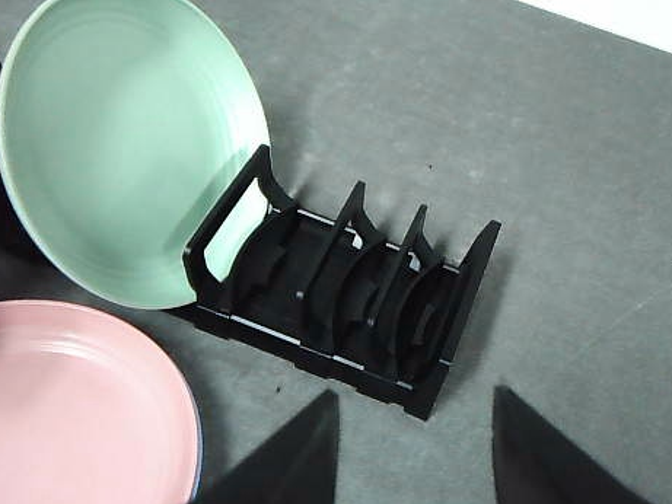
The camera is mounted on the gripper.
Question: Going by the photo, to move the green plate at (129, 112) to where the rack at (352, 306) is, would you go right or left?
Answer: Right

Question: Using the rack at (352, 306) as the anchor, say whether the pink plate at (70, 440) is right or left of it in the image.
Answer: Left

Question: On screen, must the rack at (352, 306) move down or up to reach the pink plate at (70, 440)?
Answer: Down

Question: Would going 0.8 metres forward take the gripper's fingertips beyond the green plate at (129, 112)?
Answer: Yes

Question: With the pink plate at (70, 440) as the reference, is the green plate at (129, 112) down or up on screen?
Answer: Up

